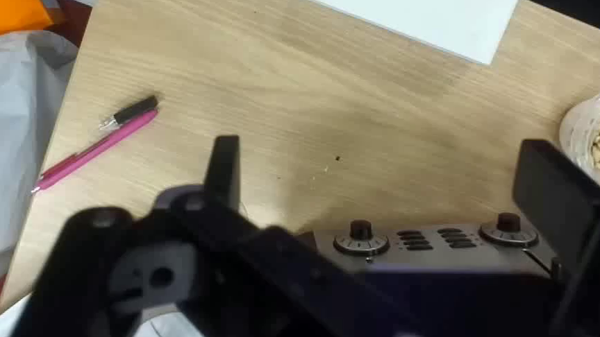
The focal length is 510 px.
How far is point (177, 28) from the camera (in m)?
0.490
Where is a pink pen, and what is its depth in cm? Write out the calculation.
Location: (73, 162)
Edges: (35, 187), (155, 109)
Size in pixels = sqrt((155 - 35)**2 + (187 - 109)**2) = 143 px
True size ~ 13.9 cm
Distance from the camera = focal length * true size / size in pixels = 510 * 13.9 / 143 = 49.6 cm
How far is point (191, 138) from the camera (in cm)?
50.7
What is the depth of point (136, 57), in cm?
49.3
